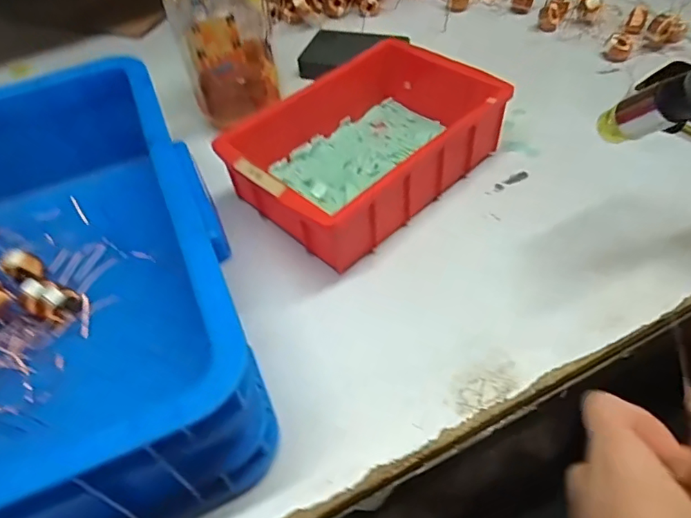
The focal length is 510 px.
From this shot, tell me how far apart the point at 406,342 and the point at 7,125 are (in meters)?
0.339

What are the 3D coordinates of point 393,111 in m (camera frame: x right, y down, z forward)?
(0.044, -0.136, 0.466)

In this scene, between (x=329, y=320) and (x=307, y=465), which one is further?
(x=329, y=320)

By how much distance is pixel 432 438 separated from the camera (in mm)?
286

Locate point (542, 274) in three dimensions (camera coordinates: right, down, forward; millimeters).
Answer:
(137, 11, 357)

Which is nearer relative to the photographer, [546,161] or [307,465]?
[307,465]

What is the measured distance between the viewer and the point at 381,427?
0.949ft

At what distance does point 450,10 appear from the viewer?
1.947 ft

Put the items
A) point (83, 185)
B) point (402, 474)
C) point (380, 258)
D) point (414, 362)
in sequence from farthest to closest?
1. point (83, 185)
2. point (380, 258)
3. point (414, 362)
4. point (402, 474)

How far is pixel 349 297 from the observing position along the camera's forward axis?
1.139ft

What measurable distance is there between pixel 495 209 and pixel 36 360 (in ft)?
1.107

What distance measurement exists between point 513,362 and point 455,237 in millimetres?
105

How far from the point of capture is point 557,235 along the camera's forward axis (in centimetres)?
37.8

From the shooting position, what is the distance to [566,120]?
45.3 centimetres

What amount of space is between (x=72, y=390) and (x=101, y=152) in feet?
0.651

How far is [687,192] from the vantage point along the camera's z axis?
380 mm

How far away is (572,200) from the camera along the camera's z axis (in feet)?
1.300

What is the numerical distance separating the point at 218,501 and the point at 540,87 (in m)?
0.444

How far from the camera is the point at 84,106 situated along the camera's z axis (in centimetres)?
39.2

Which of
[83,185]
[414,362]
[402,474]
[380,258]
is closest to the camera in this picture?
[402,474]

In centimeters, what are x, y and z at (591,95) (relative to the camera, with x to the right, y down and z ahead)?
(22.8, -15.2, 47.4)

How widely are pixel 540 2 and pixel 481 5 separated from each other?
2.55 inches

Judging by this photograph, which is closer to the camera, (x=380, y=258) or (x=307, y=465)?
(x=307, y=465)
